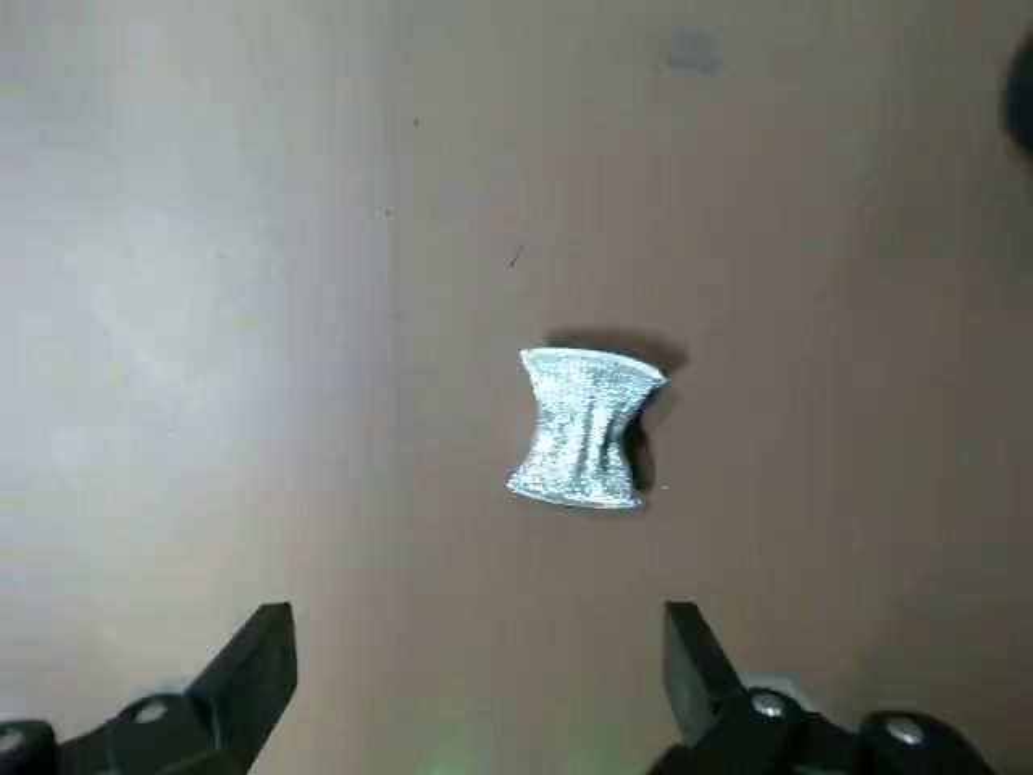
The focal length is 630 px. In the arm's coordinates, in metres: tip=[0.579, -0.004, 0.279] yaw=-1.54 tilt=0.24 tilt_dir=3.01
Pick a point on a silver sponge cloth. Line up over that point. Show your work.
Silver sponge cloth: at (589, 391)
Spot straight below the gripper: (522, 328)
Gap right in the picture ≈ 0.043 m
Gap up in the picture ≈ -0.034 m
Picture right, in the arm's axes = (cos(yaw), sin(yaw)) = (cos(-1.54), sin(-1.54)) = (0.031, -1.000)
Picture up, in the arm's axes = (-sin(yaw), cos(yaw)) = (1.000, 0.031)
Move = gap right · picture right + gap up · picture up = 0.043 · (0.031, -1.000) + (-0.034) · (1.000, 0.031) = (-0.033, -0.044) m
Goal = tip + move = (0.579, -0.004) + (-0.033, -0.044) = (0.546, -0.048) m
Distance to move = √((-0.033)² + (-0.044)²) = 0.055 m
Lined up to begin with (within 0.02 m)? 0.055 ≥ 0.02, so no
